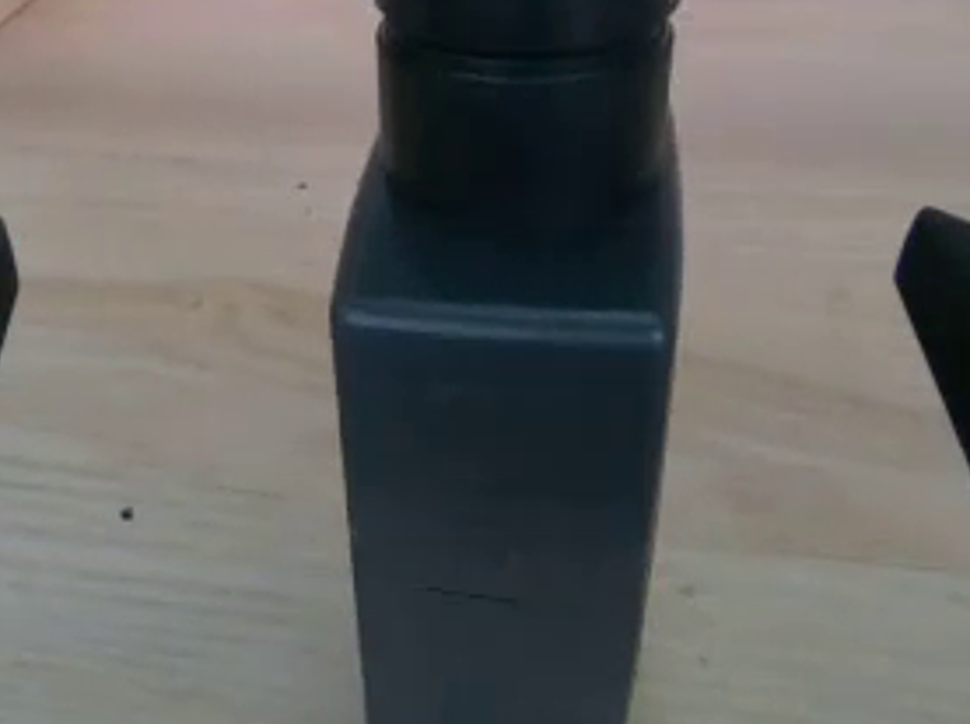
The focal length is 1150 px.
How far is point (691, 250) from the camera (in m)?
0.28
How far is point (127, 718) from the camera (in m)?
0.18
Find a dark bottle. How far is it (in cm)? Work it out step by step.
Position in the image: (506, 299)
Edges: (333, 320), (675, 337)
Apparent size = sqrt((675 - 333)**2 + (337 - 320)**2) = 342 px
Real size ~ 3.0 cm
Distance from the camera = focal length * real size / apparent size = 1150 * 3.0 / 342 = 10.1 cm
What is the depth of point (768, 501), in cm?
21.0
